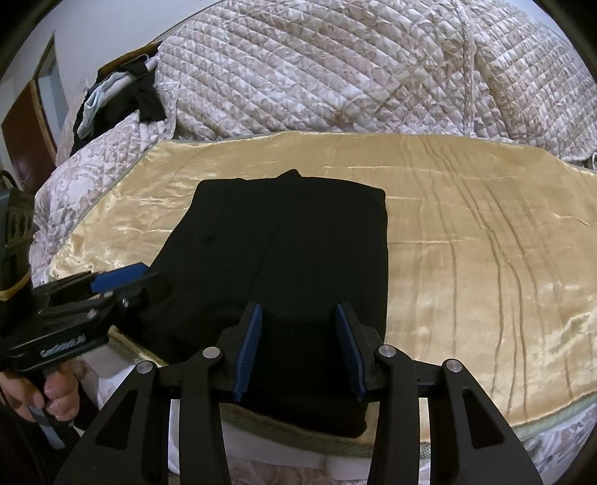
Compared with the spot at pixel (188, 246), the spot at pixel (394, 111) is farther from the lens by 8.3 inches.
Of the shiny gold satin cover @ (466, 231) and the quilted floral bedspread @ (336, 75), the one sitting further away is the quilted floral bedspread.
Checking the spot at pixel (263, 159) against the spot at pixel (200, 159), the farther from the camera turns out to be the spot at pixel (200, 159).
